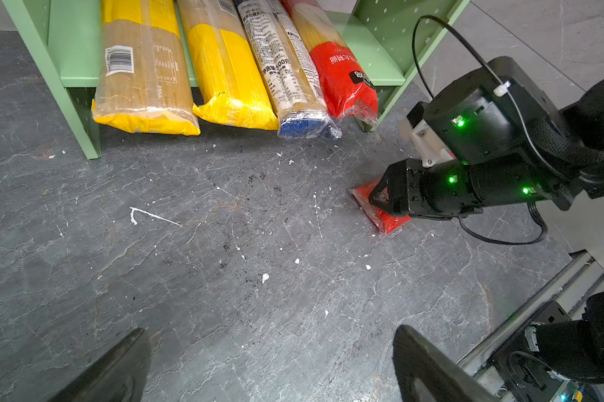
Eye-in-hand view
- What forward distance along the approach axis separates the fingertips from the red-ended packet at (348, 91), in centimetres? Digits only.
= 26.3
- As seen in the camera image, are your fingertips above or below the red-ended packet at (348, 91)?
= below
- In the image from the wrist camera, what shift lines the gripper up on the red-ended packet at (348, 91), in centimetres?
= 9.5 to the right, then 6.5 up
